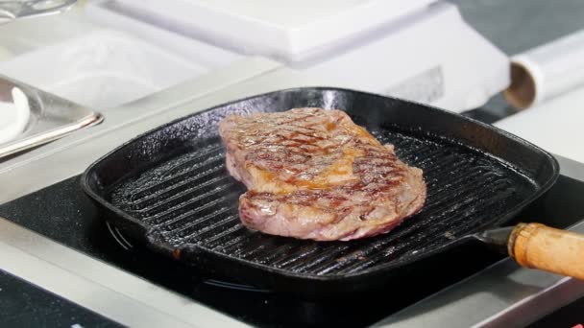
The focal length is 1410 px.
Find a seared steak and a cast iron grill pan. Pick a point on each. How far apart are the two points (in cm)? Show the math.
Seared steak: at (317, 175), depth ≈ 98.1 cm
Cast iron grill pan: at (205, 196), depth ≈ 101.6 cm
Gap across the image ≈ 8.2 cm
Depth gap = 101.6 - 98.1 = 3.5 cm
Straight-line distance = sqrt(gap across the image^2 + depth gap^2) = sqrt(8.2^2 + 3.5^2) = 8.9 cm
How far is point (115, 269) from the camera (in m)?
0.934
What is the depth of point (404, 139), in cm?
110.0
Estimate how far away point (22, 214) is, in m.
1.015
